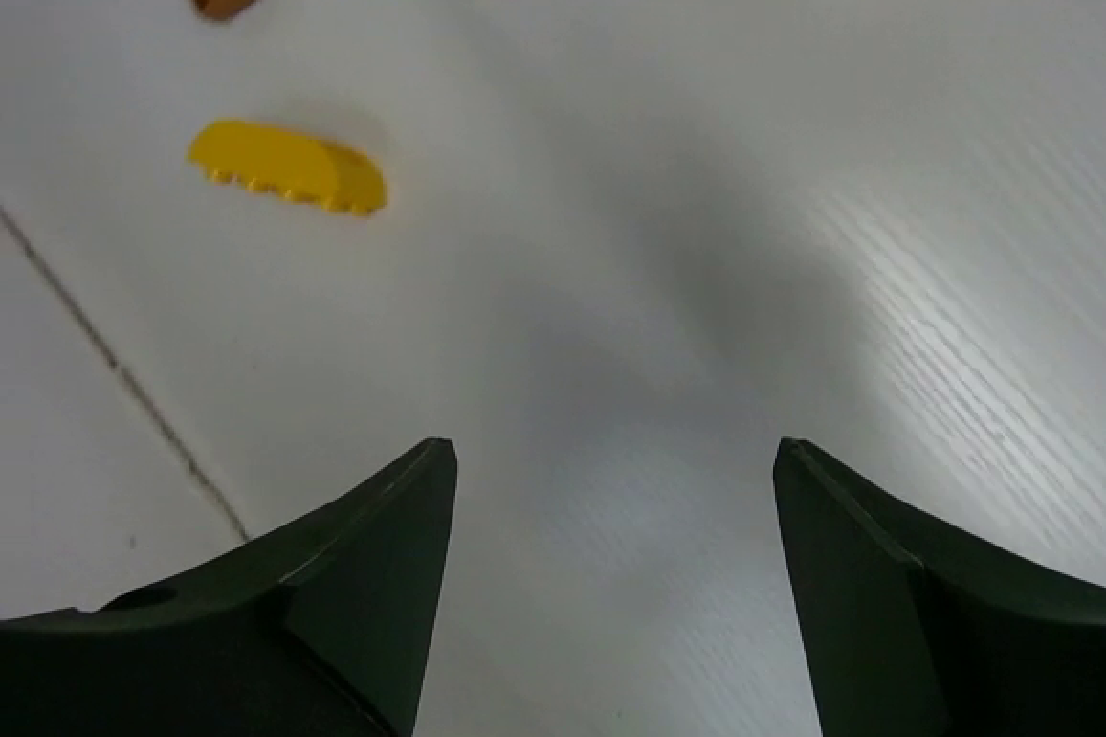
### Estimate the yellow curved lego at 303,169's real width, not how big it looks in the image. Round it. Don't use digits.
Two centimetres

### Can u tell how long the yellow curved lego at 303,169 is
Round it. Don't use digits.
Seven centimetres

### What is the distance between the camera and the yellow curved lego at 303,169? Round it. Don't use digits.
Twenty-six centimetres

